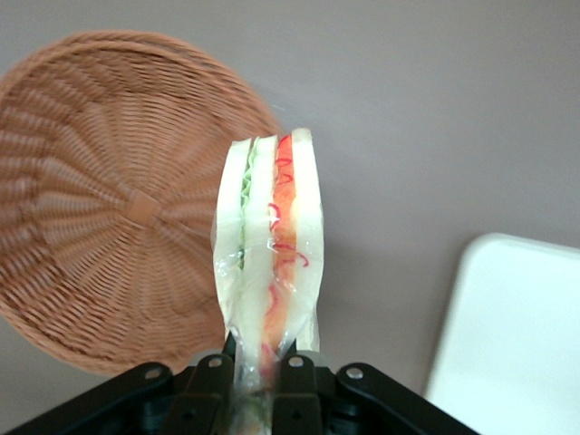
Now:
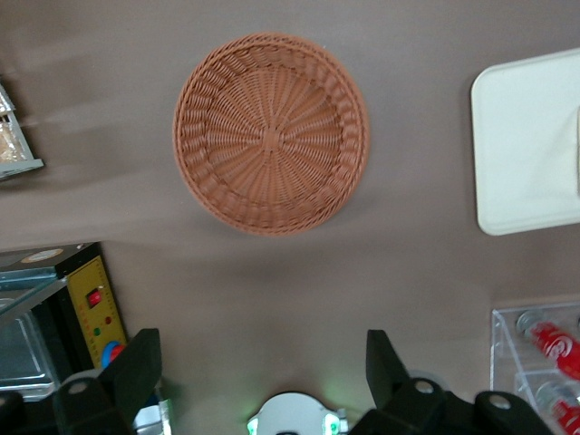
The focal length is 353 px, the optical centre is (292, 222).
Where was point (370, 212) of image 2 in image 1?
hidden
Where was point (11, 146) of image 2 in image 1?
out of view
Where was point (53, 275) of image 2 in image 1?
out of view
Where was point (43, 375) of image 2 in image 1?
out of view
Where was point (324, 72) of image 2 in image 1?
hidden
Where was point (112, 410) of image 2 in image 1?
on the gripper
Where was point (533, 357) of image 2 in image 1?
out of view
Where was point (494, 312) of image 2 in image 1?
out of view
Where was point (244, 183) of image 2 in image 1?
[75, 258]
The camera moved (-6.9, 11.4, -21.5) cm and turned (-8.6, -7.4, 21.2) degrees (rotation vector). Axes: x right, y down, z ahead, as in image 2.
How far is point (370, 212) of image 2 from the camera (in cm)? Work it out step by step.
In image 1: hidden, so can't triangulate
Depth by eye ≈ 60.0 cm
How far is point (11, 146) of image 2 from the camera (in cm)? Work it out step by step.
In image 1: out of view, so can't triangulate
Depth by eye ≈ 55.7 cm
